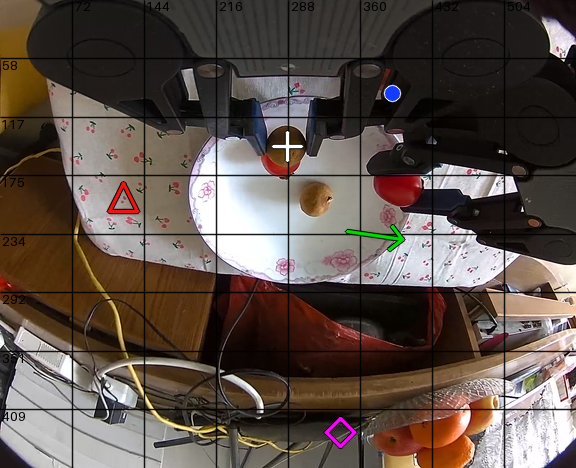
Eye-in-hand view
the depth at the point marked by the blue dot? approx. 2.9 inches
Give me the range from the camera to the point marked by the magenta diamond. approx. 12.1 inches
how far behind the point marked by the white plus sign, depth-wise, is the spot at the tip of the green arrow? approx. 5.3 inches
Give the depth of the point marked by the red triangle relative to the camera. approx. 9.3 inches
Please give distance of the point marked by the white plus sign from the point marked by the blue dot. approx. 2.8 inches
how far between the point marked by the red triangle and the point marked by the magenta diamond approx. 17.4 inches
